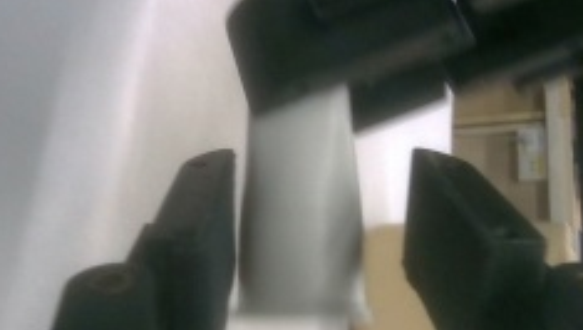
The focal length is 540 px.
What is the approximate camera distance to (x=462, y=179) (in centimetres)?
8.8

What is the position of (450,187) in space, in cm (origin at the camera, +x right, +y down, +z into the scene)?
(2.5, 0.3, 8.6)

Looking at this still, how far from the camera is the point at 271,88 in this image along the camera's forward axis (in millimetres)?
98

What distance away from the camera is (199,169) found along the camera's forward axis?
100 mm

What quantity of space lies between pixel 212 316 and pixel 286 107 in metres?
0.048

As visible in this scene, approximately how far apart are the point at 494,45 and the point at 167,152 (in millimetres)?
105

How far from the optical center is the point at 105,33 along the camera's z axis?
0.156 m

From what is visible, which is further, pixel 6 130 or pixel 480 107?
pixel 480 107

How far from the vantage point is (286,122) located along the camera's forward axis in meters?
0.108

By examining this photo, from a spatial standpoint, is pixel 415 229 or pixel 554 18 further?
pixel 554 18

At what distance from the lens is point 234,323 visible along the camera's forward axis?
0.205 m

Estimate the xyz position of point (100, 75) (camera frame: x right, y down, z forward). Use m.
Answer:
(-0.055, -0.026, 0.153)

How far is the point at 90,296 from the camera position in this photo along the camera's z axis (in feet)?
0.205

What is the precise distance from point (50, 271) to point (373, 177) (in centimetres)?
24.6

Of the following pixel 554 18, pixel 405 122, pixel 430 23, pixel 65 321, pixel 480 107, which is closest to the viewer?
pixel 65 321

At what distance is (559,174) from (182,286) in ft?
4.979

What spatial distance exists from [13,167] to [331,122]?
0.078 meters

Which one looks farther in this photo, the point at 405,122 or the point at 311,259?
the point at 405,122

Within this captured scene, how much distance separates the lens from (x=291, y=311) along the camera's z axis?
10.4 centimetres

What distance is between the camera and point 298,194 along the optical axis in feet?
0.348

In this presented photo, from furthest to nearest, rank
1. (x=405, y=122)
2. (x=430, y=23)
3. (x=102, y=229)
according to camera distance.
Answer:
(x=405, y=122)
(x=102, y=229)
(x=430, y=23)

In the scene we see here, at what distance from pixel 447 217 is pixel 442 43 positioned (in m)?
0.033

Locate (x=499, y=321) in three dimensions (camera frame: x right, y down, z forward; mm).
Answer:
(29, 22, 75)
